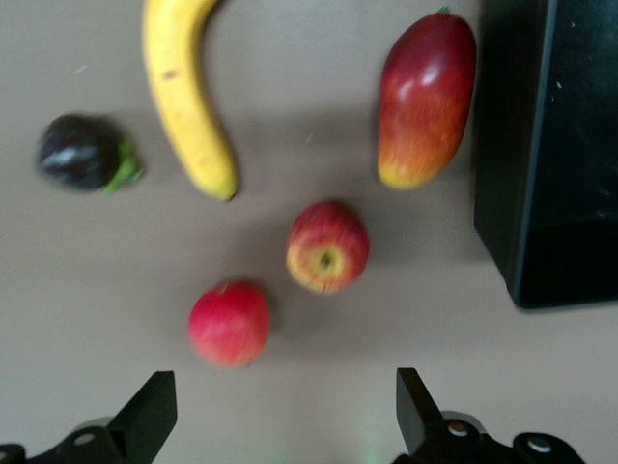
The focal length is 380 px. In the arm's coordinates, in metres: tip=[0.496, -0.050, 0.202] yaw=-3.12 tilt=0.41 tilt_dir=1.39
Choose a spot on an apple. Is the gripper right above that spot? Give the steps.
Apple: pixel (230, 326)
Spot straight below the gripper: (314, 221)
Offset right in the image ≈ -0.076 m
Offset up in the image ≈ -0.097 m
Image right, in the arm's axes = (cos(yaw), sin(yaw)) = (cos(-3.12), sin(-3.12)) = (-1.000, -0.022)
Image up, in the arm's axes = (-sin(yaw), cos(yaw)) = (0.022, -1.000)
Move = offset right × image right + offset up × image up = -0.076 × (-1.000, -0.022) + (-0.097) × (0.022, -1.000) = (0.074, 0.099) m
Goal = tip + move = (0.496, -0.050) + (0.074, 0.099) = (0.570, 0.049) m
Length of the move = √(0.074² + 0.099²) = 0.124 m
Lined up (within 0.02 m)? 0.124 ≥ 0.02, so no
